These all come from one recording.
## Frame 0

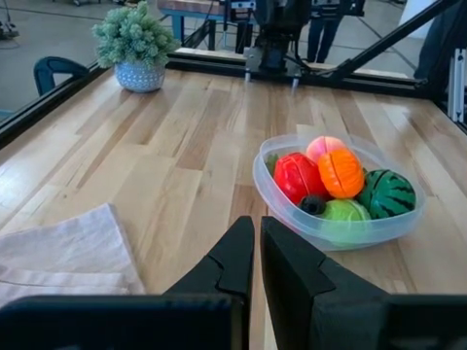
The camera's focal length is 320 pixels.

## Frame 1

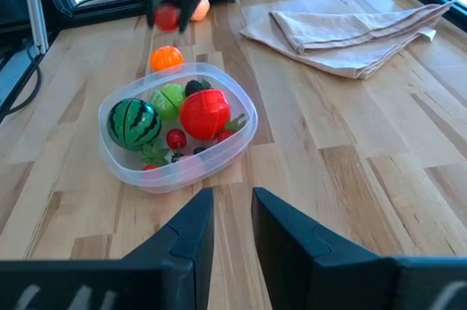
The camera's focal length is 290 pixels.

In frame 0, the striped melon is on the right.
